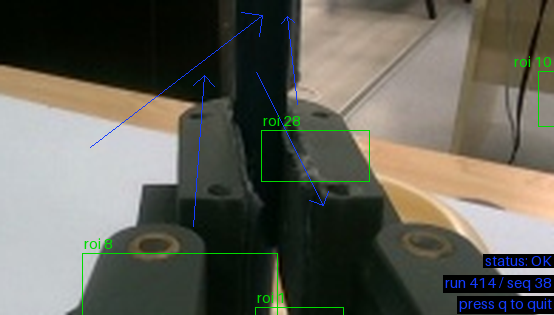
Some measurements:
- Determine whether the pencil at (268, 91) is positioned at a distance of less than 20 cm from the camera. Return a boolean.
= True
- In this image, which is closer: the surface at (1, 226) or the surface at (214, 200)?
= surface at (214, 200)
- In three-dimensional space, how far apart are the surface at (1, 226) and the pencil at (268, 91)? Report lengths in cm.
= 32.9
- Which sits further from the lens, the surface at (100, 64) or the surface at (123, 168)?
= surface at (100, 64)
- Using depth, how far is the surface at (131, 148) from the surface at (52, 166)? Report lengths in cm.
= 5.9
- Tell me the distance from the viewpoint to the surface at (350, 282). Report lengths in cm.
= 7.8
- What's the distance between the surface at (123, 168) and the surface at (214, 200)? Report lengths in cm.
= 37.3
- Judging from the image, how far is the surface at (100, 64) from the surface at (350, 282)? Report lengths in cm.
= 157.0
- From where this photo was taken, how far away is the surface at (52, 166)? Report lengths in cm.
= 43.1
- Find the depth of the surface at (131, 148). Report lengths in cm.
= 45.6
